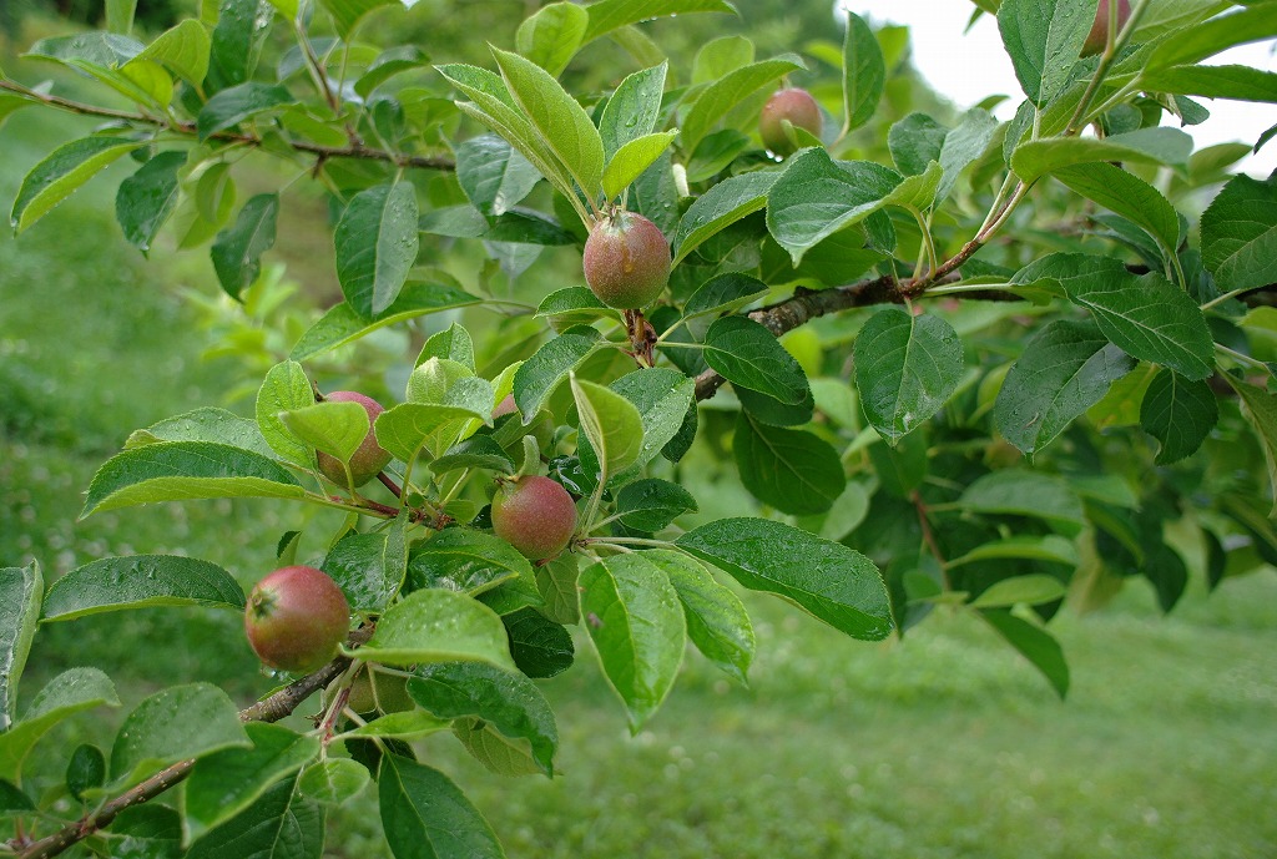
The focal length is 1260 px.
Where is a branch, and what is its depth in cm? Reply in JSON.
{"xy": [839, 303], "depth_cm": 58.3}
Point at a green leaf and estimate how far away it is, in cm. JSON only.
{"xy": [185, 475], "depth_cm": 44.1}
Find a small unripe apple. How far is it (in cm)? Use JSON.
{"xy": [297, 620], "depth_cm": 42.1}
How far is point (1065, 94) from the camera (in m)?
0.491
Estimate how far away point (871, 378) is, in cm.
52.0
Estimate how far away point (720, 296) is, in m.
0.522
